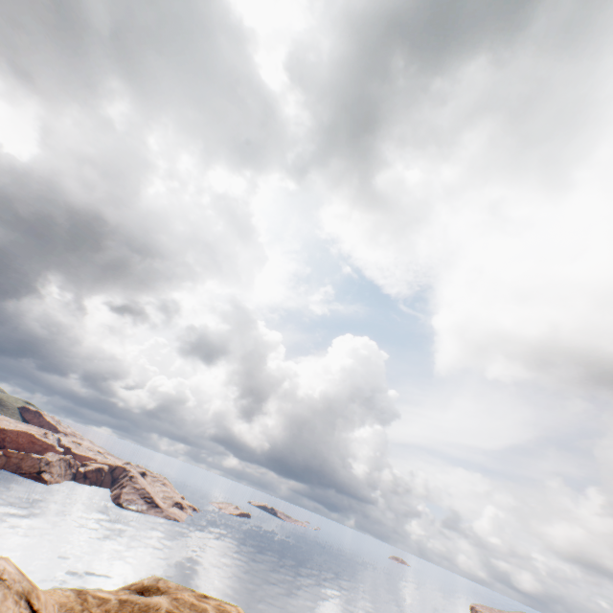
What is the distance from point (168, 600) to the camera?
5270 millimetres

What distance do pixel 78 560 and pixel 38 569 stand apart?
410 inches

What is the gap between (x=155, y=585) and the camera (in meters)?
6.16

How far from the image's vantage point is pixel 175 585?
621cm

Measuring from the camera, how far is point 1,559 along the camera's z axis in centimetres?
353

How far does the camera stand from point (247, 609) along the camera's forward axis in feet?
253

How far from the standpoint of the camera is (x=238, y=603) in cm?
7844

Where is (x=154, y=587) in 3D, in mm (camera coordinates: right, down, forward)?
(-3018, 5589, 6094)

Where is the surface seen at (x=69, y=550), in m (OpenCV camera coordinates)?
(-56.51, 58.11, 73.06)

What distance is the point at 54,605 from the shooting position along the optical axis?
136 inches

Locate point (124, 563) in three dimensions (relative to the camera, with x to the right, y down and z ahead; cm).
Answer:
(-4558, 6424, 7656)

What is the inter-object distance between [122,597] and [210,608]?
1.47 m

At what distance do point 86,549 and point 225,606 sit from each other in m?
105

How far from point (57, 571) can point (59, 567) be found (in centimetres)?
196

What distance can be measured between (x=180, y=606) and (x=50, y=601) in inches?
103

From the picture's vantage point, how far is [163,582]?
247 inches

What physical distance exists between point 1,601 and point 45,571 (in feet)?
300

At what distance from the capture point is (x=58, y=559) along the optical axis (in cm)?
6725
